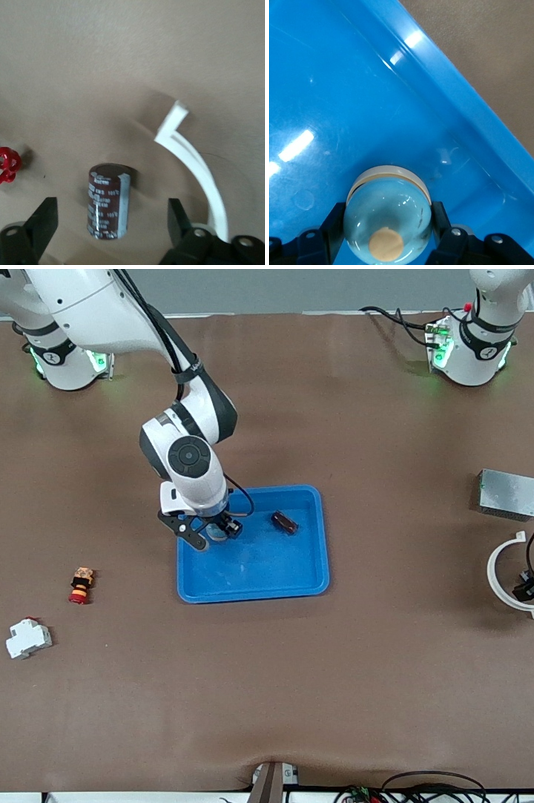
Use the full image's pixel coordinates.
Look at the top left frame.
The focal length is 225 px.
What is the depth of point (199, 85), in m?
0.147
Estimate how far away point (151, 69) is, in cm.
15.0
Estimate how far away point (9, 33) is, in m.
0.161
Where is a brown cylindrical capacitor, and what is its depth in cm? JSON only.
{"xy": [107, 202], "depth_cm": 14.9}
